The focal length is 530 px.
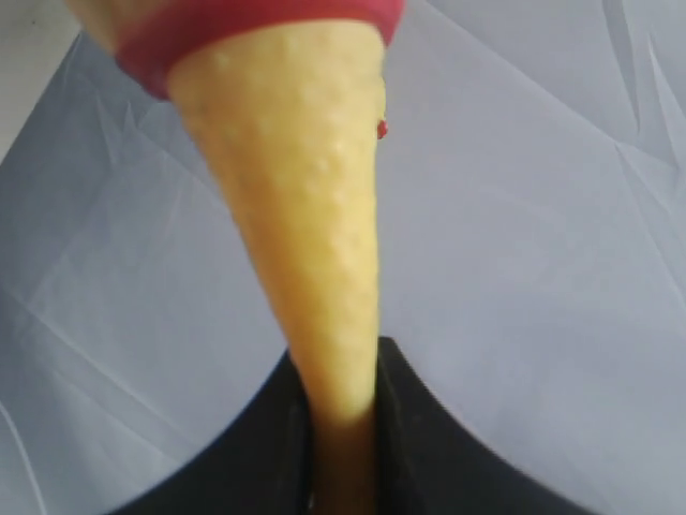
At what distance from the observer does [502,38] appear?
1.442 ft

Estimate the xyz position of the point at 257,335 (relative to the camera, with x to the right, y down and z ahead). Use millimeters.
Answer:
(-79, 94, 498)

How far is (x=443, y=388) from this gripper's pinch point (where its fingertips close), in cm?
36.0

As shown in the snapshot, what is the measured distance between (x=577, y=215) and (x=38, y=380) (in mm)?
549

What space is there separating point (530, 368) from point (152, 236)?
0.365m

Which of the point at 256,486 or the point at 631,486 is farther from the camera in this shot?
the point at 631,486

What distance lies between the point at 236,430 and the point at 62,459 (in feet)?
1.927

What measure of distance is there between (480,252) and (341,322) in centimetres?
37.4

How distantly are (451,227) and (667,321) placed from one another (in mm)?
178

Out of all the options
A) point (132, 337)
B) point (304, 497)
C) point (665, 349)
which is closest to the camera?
point (304, 497)

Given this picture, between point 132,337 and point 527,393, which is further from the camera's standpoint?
point 132,337

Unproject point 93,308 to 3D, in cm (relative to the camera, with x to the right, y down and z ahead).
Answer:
(-25.0, 7.4, 53.6)

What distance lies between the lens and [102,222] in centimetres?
52.7

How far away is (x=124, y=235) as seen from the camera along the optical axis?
1.717ft

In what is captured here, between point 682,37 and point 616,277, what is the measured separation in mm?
191

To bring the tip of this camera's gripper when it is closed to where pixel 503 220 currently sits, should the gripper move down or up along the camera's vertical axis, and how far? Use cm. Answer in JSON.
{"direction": "up", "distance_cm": 4.4}

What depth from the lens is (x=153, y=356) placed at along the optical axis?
525mm

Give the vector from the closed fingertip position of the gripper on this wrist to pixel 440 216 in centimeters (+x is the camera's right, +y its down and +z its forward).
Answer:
(8.5, -4.8, 33.2)

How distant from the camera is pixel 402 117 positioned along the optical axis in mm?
459

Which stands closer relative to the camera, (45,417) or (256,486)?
(256,486)

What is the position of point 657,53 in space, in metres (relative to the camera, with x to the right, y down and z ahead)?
(0.244, -0.141, 0.412)

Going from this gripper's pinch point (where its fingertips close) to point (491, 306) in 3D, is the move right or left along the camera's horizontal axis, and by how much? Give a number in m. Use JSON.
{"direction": "right", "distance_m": 0.126}

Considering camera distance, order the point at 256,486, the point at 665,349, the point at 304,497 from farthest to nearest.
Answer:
the point at 665,349, the point at 304,497, the point at 256,486

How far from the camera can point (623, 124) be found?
41.8 cm

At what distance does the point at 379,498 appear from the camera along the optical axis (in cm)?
9.4

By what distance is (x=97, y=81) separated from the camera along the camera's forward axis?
0.519 m

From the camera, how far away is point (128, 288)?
0.527 meters
